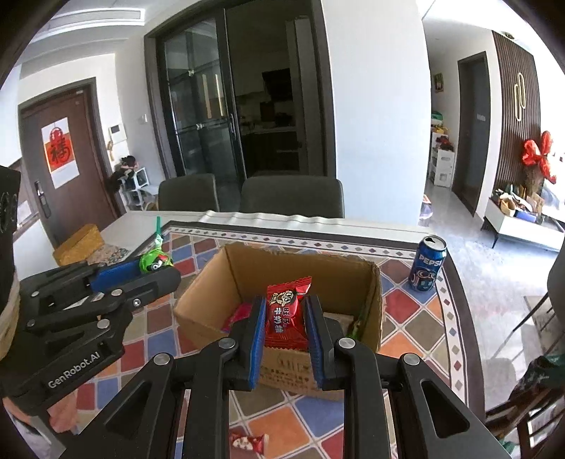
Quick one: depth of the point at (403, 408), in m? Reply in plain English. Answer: In this image, the depth of the point at (403, 408) is roughly 0.048 meters.
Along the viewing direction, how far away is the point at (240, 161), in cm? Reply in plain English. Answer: Relative to the camera, the point at (240, 161) sits at a depth of 158.6 centimeters.
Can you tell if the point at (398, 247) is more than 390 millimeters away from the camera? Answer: yes
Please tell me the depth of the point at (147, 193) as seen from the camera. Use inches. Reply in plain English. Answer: From the viewpoint of this photo, the point at (147, 193) is 69.8 inches away.
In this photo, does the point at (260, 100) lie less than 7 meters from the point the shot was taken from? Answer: yes
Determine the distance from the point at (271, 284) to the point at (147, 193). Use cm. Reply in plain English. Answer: In the real scene, the point at (271, 284) and the point at (147, 193) are separated by 202.3 centimeters, point to point.
